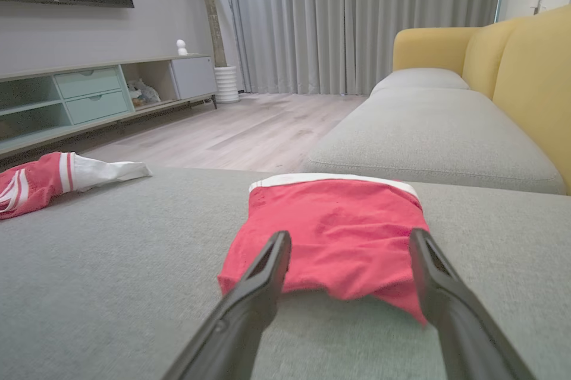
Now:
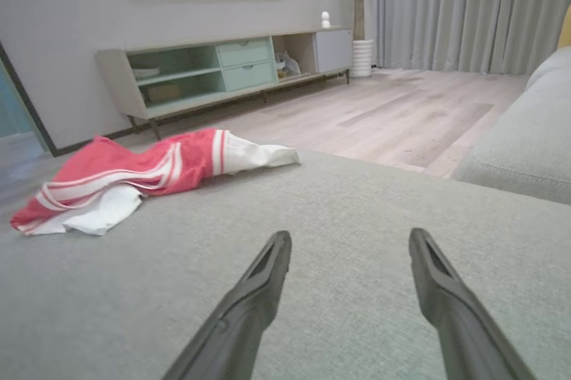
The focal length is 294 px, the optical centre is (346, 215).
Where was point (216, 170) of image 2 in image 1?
[65, 187]
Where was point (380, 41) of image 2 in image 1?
[244, 68]
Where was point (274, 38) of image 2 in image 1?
[124, 67]
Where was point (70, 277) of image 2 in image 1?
out of view
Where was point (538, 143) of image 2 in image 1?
[349, 142]
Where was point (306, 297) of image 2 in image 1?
[149, 252]
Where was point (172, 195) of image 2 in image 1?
[21, 215]
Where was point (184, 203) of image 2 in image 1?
[35, 218]
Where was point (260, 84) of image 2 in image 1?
[113, 114]
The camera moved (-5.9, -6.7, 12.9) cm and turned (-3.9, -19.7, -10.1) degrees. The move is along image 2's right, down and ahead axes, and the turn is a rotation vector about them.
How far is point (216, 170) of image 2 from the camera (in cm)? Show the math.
Same point in image 1: (65, 187)
Lens distortion: too large to triangulate
Estimated depth ~ 35.2 cm
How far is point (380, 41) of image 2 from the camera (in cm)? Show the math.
Same point in image 1: (244, 68)
Lens distortion: small
Corrected for the turn = (244, 68) rotated by (3.9, 19.7, 10.1) degrees = (375, 42)
Disparity in x = 375 - 380 = -5 px, too small to triangulate
Estimated depth ~ 354.5 cm
